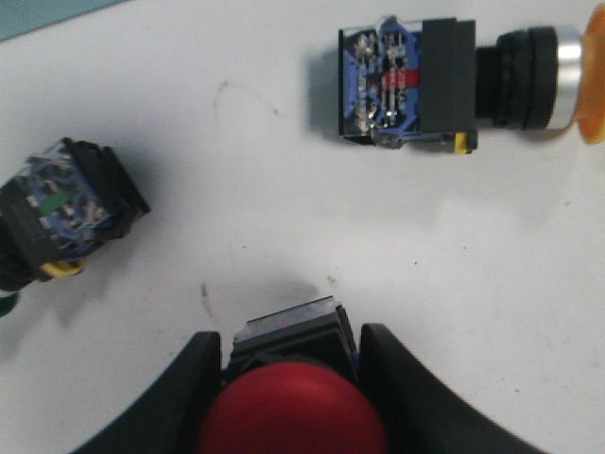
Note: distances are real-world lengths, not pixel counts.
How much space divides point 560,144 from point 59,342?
0.23m

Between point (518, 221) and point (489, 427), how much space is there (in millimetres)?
120

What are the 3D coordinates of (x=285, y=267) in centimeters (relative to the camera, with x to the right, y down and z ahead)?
(-0.7, 2.4, 19.4)

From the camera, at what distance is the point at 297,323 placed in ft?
0.37

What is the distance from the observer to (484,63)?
14.8 centimetres

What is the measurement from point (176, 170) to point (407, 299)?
11.0cm

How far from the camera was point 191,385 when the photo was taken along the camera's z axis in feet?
0.28

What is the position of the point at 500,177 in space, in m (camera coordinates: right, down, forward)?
(0.074, -0.012, 0.175)

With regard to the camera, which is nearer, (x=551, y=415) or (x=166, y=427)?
(x=166, y=427)

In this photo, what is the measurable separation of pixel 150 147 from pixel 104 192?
0.126 ft

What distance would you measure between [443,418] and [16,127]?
21.5 cm

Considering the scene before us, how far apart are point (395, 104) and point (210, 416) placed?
0.354ft

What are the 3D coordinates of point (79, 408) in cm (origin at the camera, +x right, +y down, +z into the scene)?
(-10.3, 9.3, 21.9)

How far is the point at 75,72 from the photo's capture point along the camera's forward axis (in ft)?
0.67

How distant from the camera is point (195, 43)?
19.2 cm

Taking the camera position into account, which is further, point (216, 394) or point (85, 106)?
point (85, 106)

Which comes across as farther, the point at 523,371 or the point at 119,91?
the point at 119,91

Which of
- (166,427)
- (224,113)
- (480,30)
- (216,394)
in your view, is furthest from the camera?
(224,113)

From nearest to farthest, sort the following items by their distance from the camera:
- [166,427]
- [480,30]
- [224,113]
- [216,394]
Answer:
[166,427] < [216,394] < [480,30] < [224,113]

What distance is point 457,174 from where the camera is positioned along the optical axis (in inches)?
7.01

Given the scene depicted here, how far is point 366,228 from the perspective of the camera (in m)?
0.19

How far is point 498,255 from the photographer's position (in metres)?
0.18

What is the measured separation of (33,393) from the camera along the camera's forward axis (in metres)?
0.22
